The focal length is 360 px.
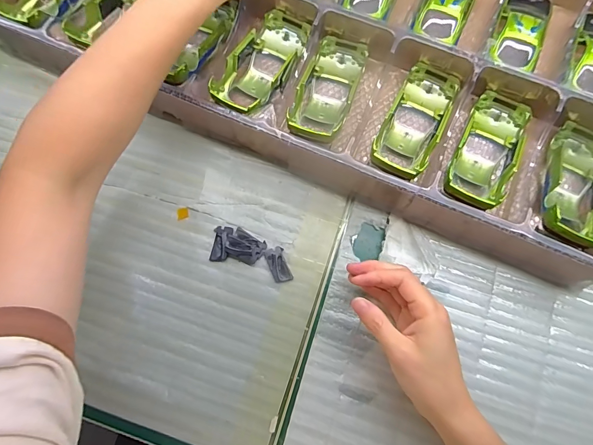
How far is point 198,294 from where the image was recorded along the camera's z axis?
0.34m

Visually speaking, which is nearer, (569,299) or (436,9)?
(569,299)

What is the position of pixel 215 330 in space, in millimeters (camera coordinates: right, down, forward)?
(-74, 100, 330)

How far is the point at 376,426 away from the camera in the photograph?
0.30m

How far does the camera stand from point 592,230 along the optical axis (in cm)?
31.1

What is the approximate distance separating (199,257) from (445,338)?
224 millimetres

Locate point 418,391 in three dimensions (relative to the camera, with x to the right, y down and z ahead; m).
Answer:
(0.088, 0.123, 0.259)

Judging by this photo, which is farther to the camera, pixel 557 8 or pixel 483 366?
pixel 557 8

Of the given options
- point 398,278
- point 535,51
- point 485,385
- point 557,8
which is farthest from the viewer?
point 557,8

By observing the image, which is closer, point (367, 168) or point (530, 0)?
point (367, 168)

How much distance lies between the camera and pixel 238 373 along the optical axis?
12.58 inches

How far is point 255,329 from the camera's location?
0.33 meters

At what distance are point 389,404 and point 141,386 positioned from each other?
21.7cm

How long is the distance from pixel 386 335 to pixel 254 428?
0.14 metres

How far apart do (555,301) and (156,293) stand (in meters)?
0.37

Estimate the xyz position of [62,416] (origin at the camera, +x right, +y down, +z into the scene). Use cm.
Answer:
(-12.7, 10.6, 19.5)

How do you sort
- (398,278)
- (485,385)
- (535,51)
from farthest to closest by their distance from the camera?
(535,51) → (485,385) → (398,278)

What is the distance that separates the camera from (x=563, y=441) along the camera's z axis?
0.988ft

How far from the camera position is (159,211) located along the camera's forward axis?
0.35 metres

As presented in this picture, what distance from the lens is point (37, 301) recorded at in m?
0.21

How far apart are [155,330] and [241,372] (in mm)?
88

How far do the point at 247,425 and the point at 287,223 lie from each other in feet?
0.60

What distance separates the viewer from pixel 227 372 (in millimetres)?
320
